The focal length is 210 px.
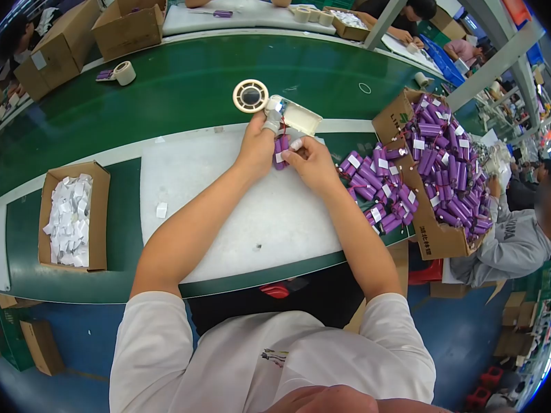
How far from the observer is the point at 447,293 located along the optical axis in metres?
1.325

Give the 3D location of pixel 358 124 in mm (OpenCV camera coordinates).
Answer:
(226, -220, 510)

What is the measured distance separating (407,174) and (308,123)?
0.287 metres

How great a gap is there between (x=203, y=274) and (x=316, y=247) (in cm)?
21.7

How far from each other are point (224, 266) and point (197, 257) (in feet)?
0.212

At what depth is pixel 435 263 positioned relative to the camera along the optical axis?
3.057 feet

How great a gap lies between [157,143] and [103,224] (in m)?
0.205

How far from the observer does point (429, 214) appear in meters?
0.406

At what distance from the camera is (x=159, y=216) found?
0.354 metres

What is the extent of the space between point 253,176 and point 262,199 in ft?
0.243

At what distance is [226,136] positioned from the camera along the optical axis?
420 mm

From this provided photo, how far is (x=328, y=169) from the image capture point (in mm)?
358

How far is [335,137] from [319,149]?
149 mm

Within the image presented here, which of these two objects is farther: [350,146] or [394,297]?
[350,146]

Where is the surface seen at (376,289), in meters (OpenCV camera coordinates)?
(0.192, 0.159, 0.347)

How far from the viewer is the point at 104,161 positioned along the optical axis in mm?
350

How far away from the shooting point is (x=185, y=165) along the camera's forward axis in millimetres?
384

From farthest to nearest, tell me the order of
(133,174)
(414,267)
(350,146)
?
(414,267) → (350,146) → (133,174)

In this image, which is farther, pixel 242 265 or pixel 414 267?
pixel 414 267

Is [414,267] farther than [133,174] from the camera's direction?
Yes

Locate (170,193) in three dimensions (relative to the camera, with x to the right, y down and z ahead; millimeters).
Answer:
(-199, -25, 367)

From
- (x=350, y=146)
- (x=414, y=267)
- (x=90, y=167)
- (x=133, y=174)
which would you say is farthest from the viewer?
(x=414, y=267)

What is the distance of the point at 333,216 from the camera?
0.391 meters
